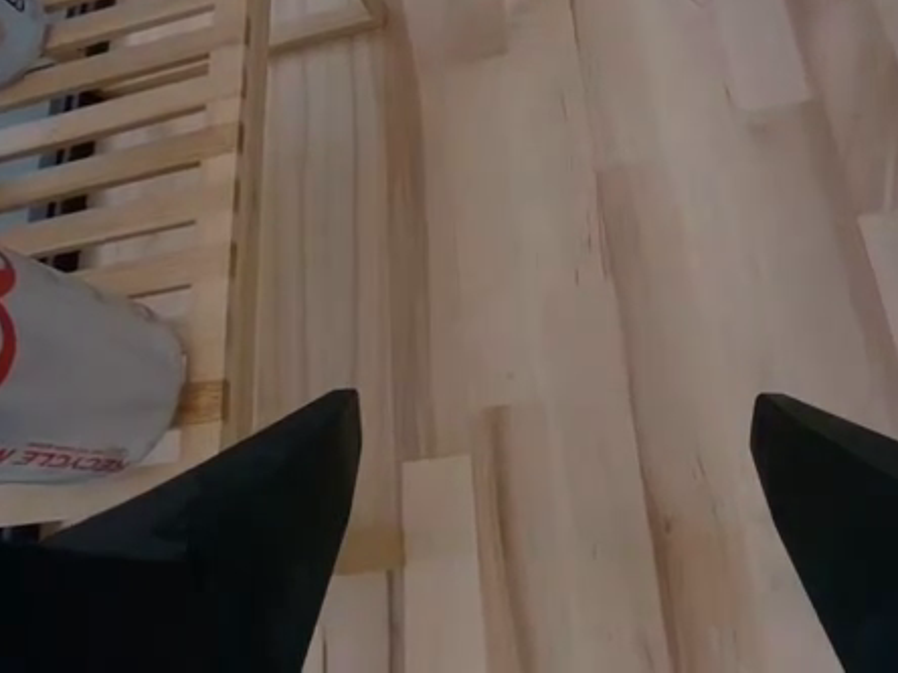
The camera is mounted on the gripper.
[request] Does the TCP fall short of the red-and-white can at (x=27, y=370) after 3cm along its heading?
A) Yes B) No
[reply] A)
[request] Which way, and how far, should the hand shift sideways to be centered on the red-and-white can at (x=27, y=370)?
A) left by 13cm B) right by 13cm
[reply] A)
